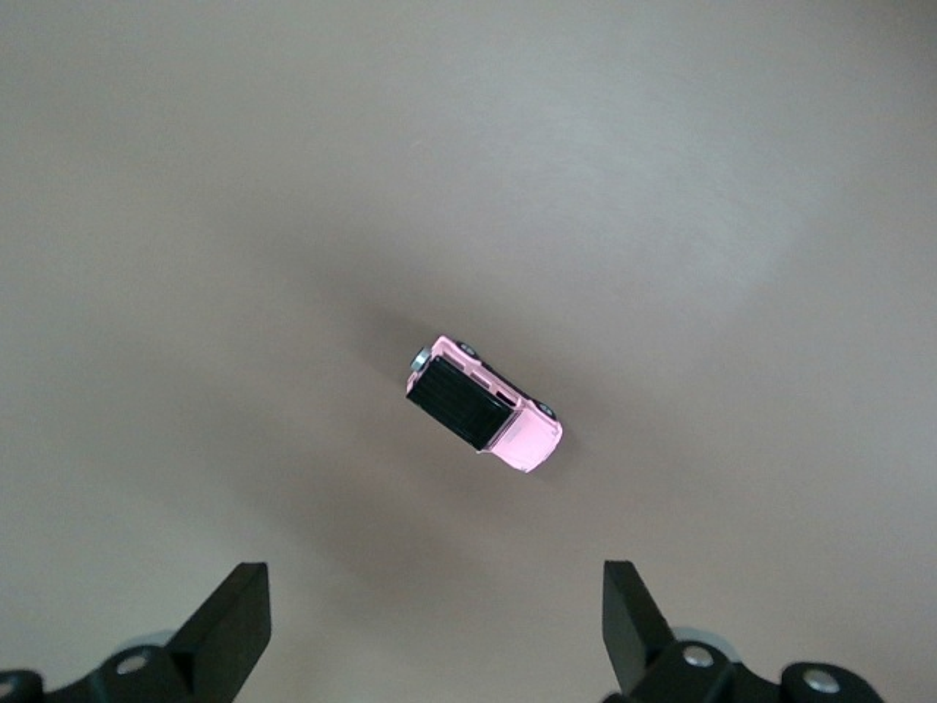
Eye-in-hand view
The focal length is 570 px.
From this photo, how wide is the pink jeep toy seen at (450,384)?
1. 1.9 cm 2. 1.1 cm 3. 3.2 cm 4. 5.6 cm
4. 5.6 cm
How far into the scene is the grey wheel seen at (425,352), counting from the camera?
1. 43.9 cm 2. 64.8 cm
1. 43.9 cm
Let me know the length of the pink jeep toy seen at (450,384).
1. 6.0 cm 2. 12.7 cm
2. 12.7 cm
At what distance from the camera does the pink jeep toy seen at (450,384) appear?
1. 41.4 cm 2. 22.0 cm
1. 41.4 cm
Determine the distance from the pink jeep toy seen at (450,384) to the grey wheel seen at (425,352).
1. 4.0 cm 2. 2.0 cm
1. 4.0 cm
